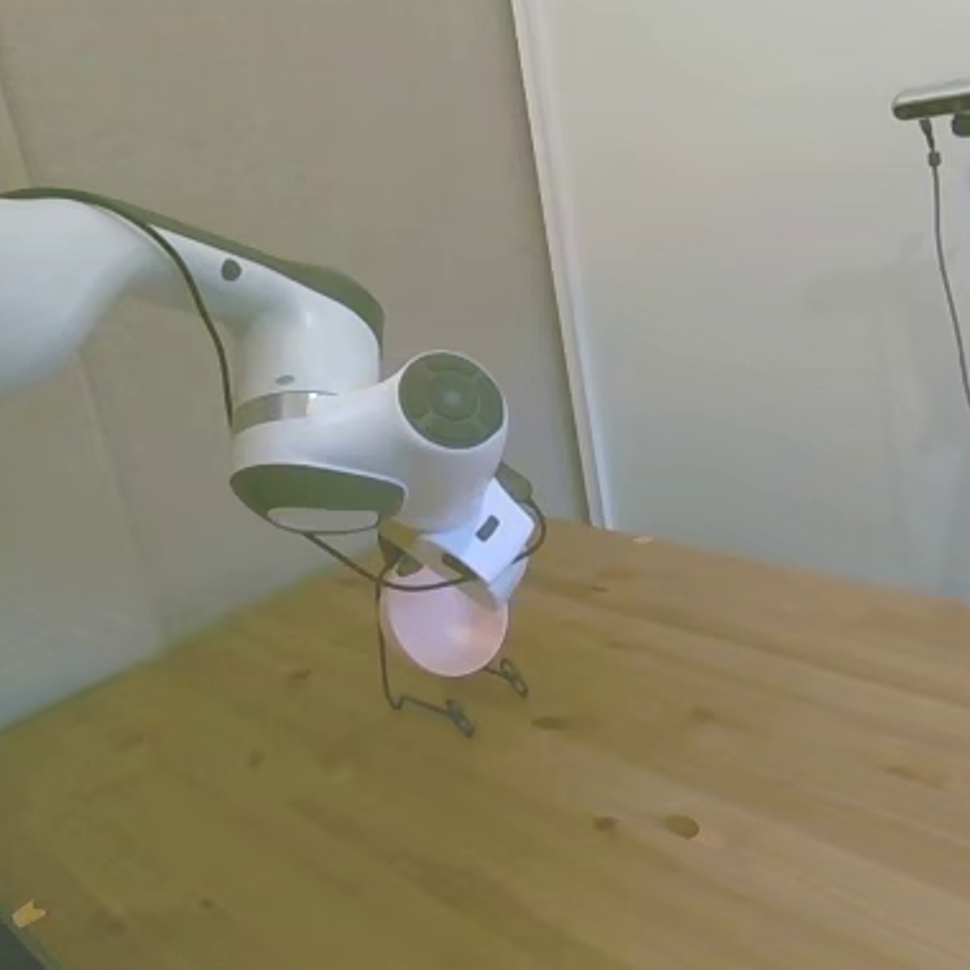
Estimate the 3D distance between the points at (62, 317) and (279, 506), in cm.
18.3
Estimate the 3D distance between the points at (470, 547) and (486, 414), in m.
0.147
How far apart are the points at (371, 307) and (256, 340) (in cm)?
8.2
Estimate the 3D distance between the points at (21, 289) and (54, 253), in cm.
3.2
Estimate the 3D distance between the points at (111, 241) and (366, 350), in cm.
18.4
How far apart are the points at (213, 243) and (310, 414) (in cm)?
12.0
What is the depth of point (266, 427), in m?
0.629
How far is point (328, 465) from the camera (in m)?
0.628
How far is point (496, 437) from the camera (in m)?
0.650
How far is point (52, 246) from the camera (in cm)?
49.8
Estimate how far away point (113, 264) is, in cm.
53.8
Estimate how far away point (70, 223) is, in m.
0.522
